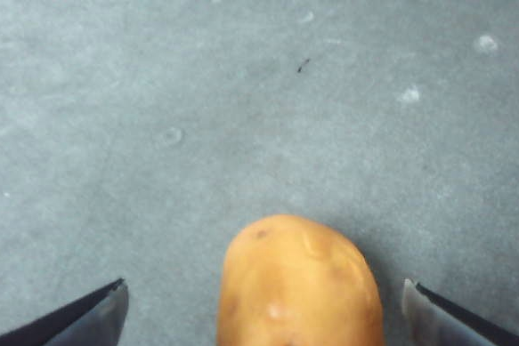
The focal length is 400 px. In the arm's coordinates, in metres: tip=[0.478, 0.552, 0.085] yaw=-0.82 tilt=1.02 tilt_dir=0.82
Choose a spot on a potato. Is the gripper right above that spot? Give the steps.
Potato: pixel (302, 324)
Where the gripper would land: (272, 289)
Offset right in the image ~ 0.009 m
Offset up in the image ~ -0.015 m
Image right, in the arm's axes = (cos(yaw), sin(yaw)) = (cos(-0.82), sin(-0.82)) = (0.682, -0.731)
Image up, in the arm's axes = (-sin(yaw), cos(yaw)) = (0.731, 0.682)
Move = offset right * image right + offset up * image up = 0.009 * (0.682, -0.731) + (-0.015) * (0.731, 0.682) = (-0.005, -0.017) m
Goal = tip + move = (0.478, 0.552) + (-0.005, -0.017) = (0.473, 0.535) m
Distance to move = sqrt((-0.005)**2 + (-0.017)**2) = 0.018 m
Lined up (within 0.02 m)? 0.018 < 0.02, so yes
